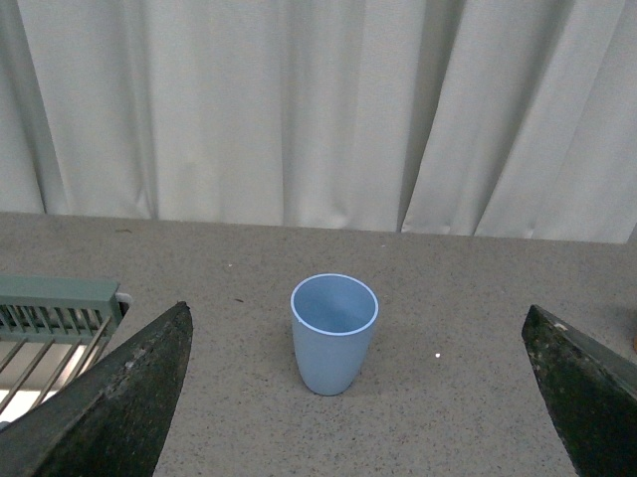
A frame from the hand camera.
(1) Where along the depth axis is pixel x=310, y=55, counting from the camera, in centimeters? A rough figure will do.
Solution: Roughly 53 cm
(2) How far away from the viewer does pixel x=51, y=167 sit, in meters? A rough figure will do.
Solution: Roughly 0.63 m
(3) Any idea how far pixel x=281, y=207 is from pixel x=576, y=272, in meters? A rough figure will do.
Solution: Roughly 0.47 m
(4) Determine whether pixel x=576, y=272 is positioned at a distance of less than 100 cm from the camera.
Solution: Yes
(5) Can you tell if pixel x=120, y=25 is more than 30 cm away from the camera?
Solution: Yes
